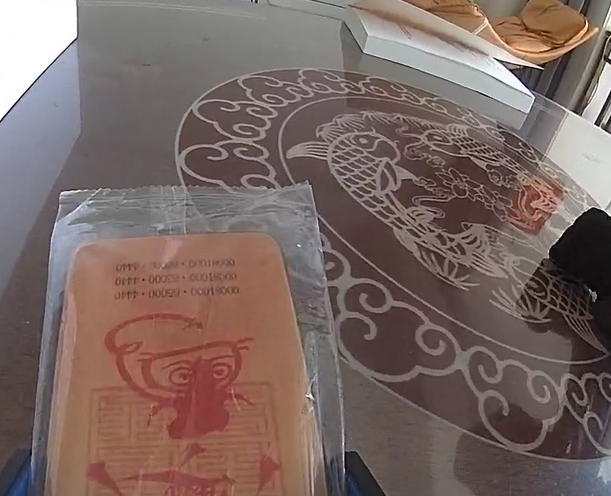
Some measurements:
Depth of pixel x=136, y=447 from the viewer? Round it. About 9 centimetres.
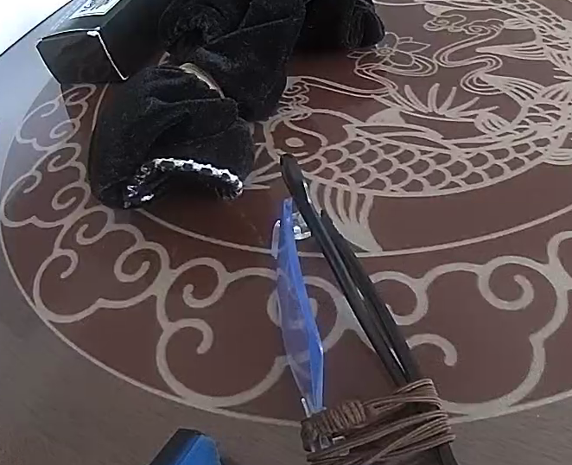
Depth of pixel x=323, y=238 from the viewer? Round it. About 16 centimetres.
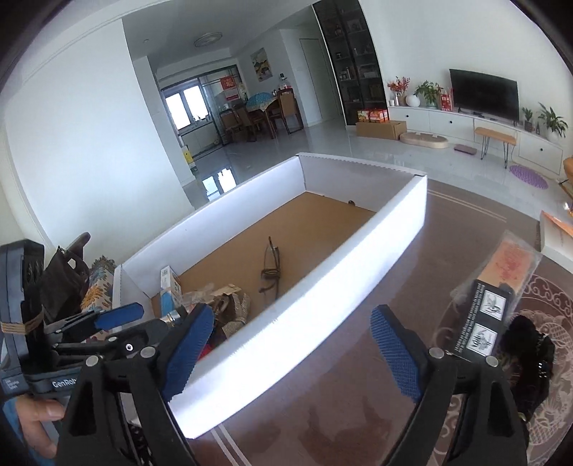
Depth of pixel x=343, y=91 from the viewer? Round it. About 282 centimetres.
